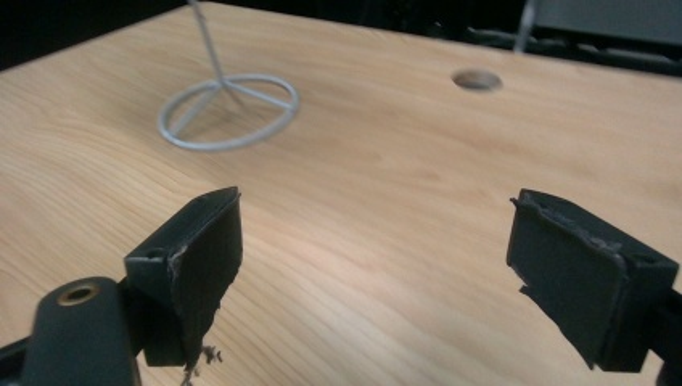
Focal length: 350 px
Seen from the camera, pixel 134,209 lies at a depth of 257 mm.
Seen from the camera, pixel 531,87 lies at a depth of 359 mm.
Seen from the camera, pixel 476,254 lies at a depth of 214 mm.
Seen from the camera, pixel 494,34 lies at a depth of 1816 mm.
Seen from the camera, pixel 124,156 lies at a depth of 308 mm.
Seen from the camera, pixel 488,311 lies at a depth of 188 mm.
The scene depth at pixel 139,217 is 251 mm.
Taking depth into account, pixel 531,87 and pixel 494,34 are 1735 mm apart.
